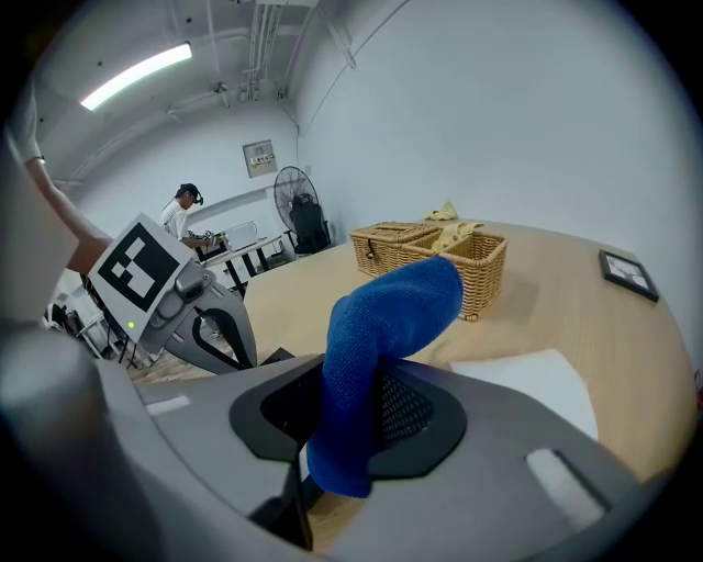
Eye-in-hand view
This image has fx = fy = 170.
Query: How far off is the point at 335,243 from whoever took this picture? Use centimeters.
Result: Approx. 235.6 cm.
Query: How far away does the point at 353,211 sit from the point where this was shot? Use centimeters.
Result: Approx. 163.5 cm.
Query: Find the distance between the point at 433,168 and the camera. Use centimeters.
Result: Approx. 75.2 cm.
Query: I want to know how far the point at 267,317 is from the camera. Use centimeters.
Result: Approx. 31.0 cm.
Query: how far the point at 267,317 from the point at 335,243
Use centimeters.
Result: Approx. 212.5 cm.
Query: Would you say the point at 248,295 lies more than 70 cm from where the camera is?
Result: Nope.
